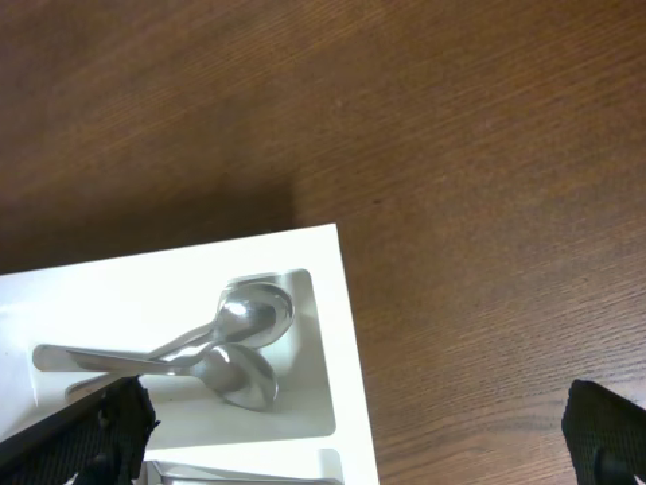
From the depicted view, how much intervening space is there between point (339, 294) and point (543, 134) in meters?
0.156

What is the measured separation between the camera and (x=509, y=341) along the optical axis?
263 millimetres

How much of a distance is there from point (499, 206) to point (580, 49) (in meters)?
0.104

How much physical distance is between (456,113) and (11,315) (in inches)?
13.11

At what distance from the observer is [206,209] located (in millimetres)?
299

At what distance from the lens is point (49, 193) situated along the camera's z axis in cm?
32.3

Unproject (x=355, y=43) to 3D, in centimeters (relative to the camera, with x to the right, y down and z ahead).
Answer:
(2.1, -12.5, 27.4)

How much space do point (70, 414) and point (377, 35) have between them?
0.861 ft

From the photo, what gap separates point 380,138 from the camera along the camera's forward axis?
0.898 ft

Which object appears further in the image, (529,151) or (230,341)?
(230,341)

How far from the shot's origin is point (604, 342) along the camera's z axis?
25.2 cm

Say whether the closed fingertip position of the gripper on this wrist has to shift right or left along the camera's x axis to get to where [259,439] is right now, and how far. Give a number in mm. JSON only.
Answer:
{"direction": "left", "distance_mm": 42}

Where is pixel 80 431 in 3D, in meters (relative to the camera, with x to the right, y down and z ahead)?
(-0.040, 0.032, 0.075)

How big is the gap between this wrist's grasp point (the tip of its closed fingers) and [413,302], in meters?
0.187

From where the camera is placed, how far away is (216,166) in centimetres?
29.7

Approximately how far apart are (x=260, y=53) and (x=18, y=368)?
0.282 m

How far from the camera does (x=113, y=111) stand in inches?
12.20

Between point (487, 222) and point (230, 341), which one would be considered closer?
point (487, 222)

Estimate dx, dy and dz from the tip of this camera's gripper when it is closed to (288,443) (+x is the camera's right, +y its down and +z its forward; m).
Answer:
(-0.025, 0.077, 0.149)

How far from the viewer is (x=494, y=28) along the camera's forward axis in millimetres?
256

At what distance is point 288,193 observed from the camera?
0.942 ft

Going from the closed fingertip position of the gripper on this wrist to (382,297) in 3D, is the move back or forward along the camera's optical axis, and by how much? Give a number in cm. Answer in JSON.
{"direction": "forward", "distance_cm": 18.3}

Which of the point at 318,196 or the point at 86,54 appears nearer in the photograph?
the point at 318,196

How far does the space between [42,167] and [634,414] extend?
0.367 m

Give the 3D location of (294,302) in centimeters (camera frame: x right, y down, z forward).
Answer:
(-1.8, 3.8, 27.7)
